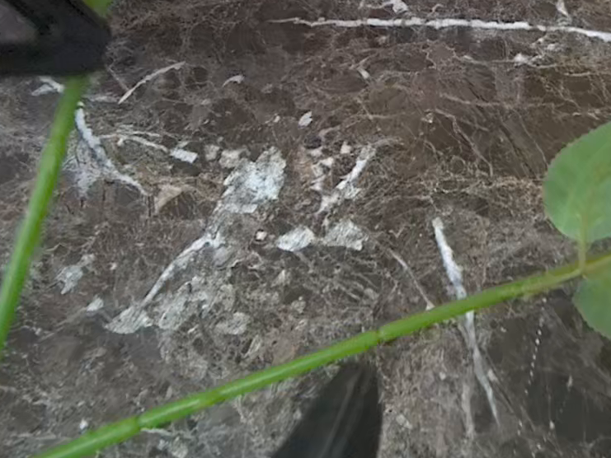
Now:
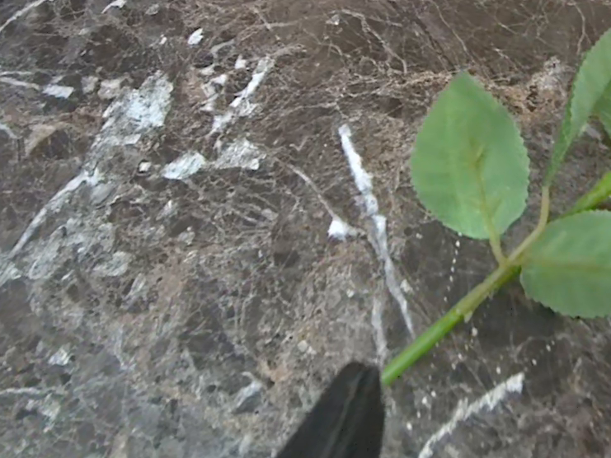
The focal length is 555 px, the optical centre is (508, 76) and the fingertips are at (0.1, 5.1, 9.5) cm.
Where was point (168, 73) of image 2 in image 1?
[281, 150]
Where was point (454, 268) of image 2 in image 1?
[534, 364]
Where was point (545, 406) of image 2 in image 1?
out of view
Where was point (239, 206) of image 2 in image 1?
[344, 282]
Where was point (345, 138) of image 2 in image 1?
[438, 231]
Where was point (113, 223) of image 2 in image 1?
[233, 285]
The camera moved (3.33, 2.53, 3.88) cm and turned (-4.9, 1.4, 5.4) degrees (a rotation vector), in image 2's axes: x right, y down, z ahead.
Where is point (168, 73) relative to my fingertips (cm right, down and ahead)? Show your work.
In image 1: (281, 150)
Lens distortion: small
With the camera's turn undone = (281, 150) rotated by (4.9, -1.4, -5.4) degrees = (273, 124)
Shift in x = 273 - 168 = 105 px
Pixels from centre = 273 - 508 = -235 px
Depth = (focal length · move right - pixels from centre · move ahead) / shift = (555 · 3.33 - (-235) · 3.88) / 105 = (1848.15 - (-911.8)) / 105 = 2759.95 / 105 = 26.3 cm
Right of the camera = (x - centre x) · depth / focal length = (168 - 508) · 26.3 / 555 = -16.1 cm
Down from the camera = (y - centre y) · depth / focal length = (73 - 76) · 26.3 / 555 = -0.1 cm
Offset = (right, down, depth) - fingertips = (-16.1, -0.1, 26.3) - (0.1, 5.1, 9.5) = (-16.2, -5.2, 16.8) cm
Between the fingers? no
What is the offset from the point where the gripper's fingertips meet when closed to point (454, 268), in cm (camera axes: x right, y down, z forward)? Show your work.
In image 1: (534, 364)
Lens distortion: small
With the camera's turn undone = (534, 364) rotated by (4.9, -1.4, -5.4) degrees = (543, 303)
Shift in x = 543 - 454 = 89 px
Pixels from centre = 543 - 508 = 35 px
Depth = (focal length · move right - pixels from centre · move ahead) / shift = (555 · 3.33 - 35 · 3.88) / 89 = (1848.15 - 135.8) / 89 = 1712.35 / 89 = 19.2 cm
Right of the camera ≈ -1.9 cm
Down from the camera ≈ 6.2 cm
Offset = (right, down, depth) - fingertips = (-1.9, 6.2, 19.2) - (0.1, 5.1, 9.5) = (-2.0, 1.1, 9.7) cm
Between the fingers? no
